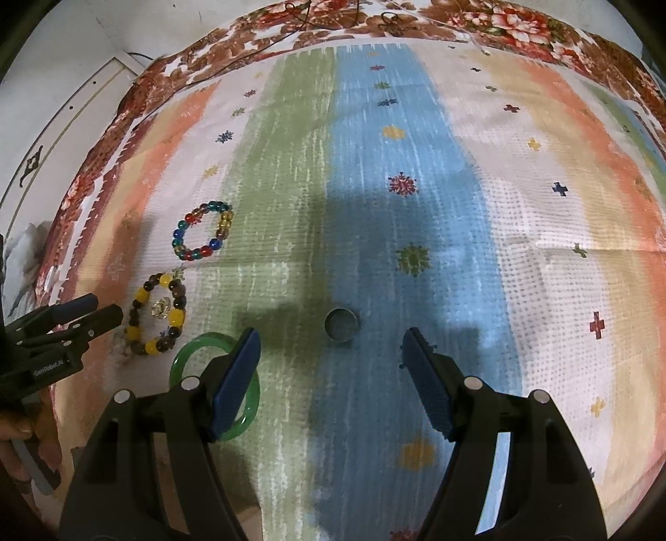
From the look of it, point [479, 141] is 0.180 m from the camera.
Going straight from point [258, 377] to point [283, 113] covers 0.271 m.
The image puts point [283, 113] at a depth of 0.253 m.
